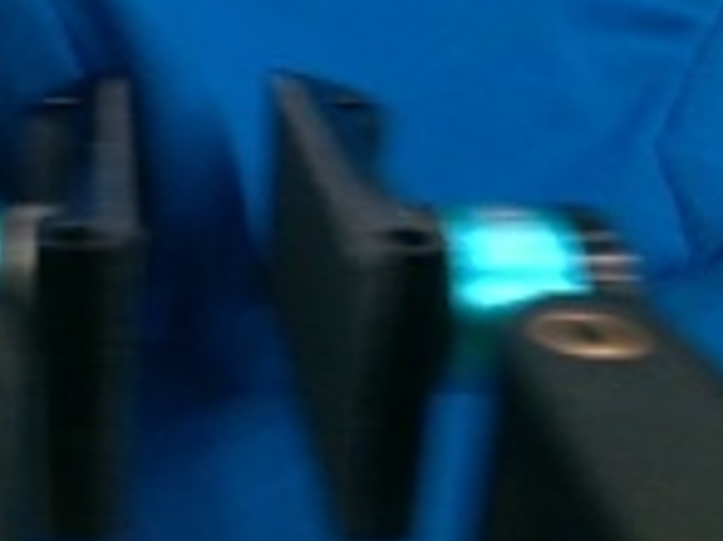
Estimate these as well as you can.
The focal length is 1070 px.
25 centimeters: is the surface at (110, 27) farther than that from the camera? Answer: No.
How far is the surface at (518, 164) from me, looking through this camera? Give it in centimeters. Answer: About 14.4 centimeters.
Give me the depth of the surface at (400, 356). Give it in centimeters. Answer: About 8.3 centimeters.
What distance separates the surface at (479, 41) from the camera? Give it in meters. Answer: About 0.151 meters.
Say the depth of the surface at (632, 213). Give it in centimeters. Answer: About 15.0 centimeters.
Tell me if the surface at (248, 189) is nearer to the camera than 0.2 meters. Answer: Yes.
